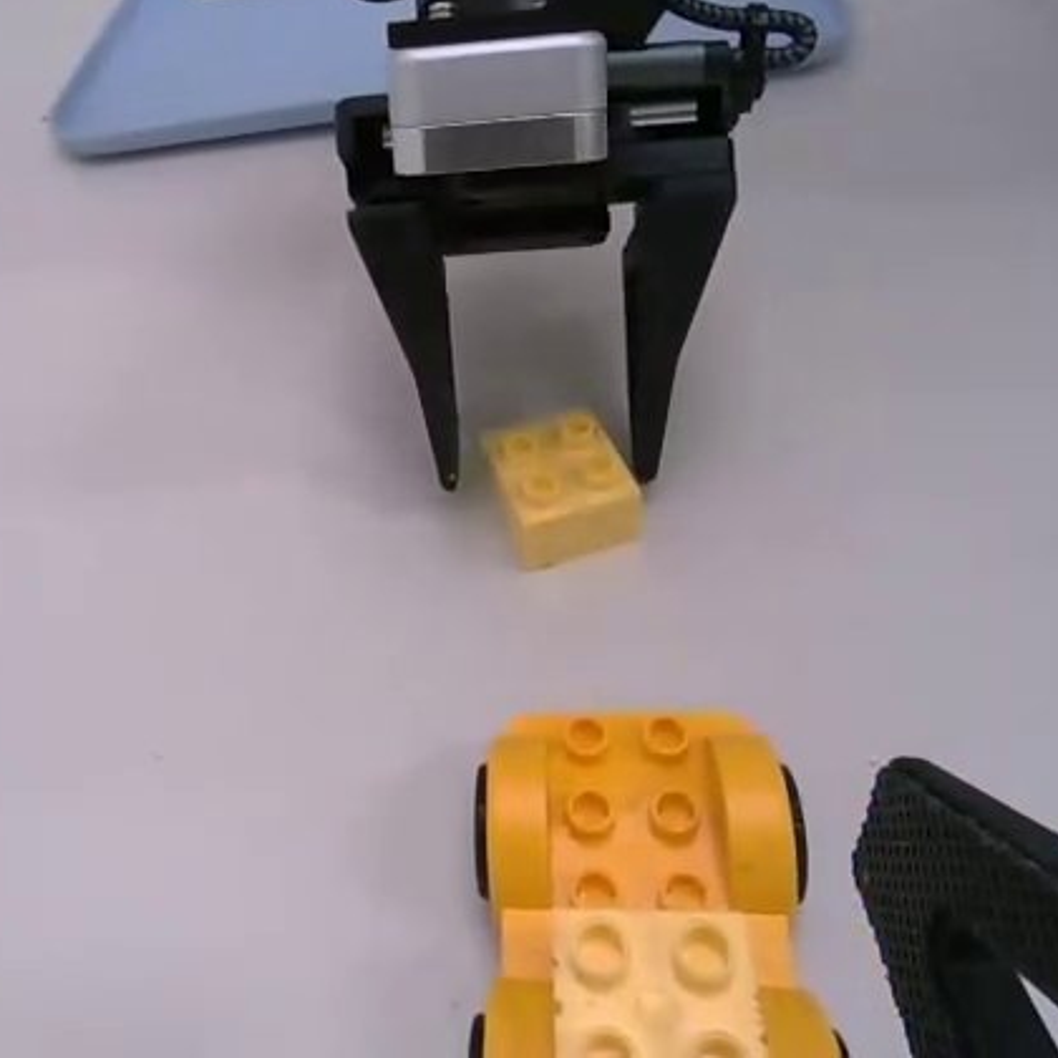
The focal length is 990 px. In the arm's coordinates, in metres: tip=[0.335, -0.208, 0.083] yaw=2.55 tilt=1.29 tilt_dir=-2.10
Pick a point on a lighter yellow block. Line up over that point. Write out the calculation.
Lighter yellow block: at (656, 986)
Where the gripper would land: below the picture
Offset right in the picture ≈ 0.025 m
Offset up in the picture ≈ 0.011 m
Picture right, in the arm's axes = (cos(yaw), sin(yaw)) = (cos(2.55), sin(2.55)) = (-0.830, 0.558)
Picture up, in the arm's axes = (-sin(yaw), cos(yaw)) = (-0.558, -0.830)
Move = offset right × picture right + offset up × picture up = 0.025 × (-0.830, 0.558) + 0.011 × (-0.558, -0.830) = (-0.027, 0.005) m
Target = tip + move = (0.335, -0.208) + (-0.027, 0.005) = (0.308, -0.203) m
Distance to move = √((-0.027)² + 0.005²) = 0.027 m
Lined up to begin with (within 0.02 m)? 0.027 ≥ 0.02, so no
